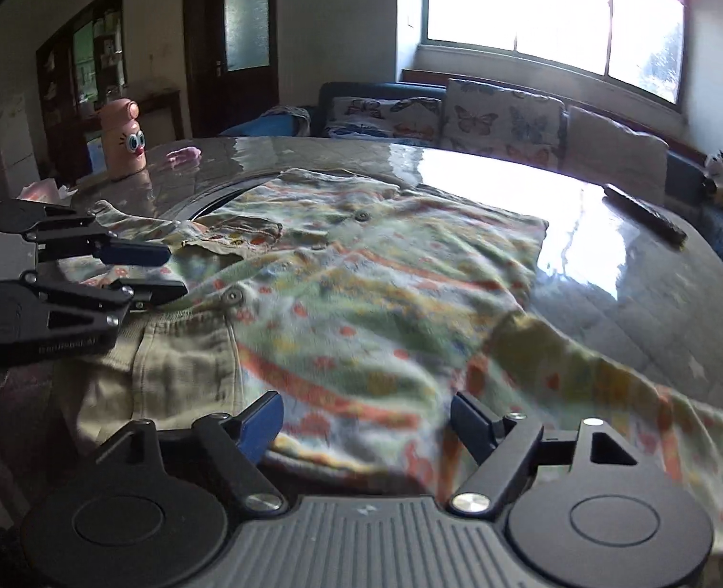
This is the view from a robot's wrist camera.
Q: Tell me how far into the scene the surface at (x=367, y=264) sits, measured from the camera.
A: 10.4 inches.
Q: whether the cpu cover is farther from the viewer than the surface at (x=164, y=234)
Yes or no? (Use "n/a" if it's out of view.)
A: n/a
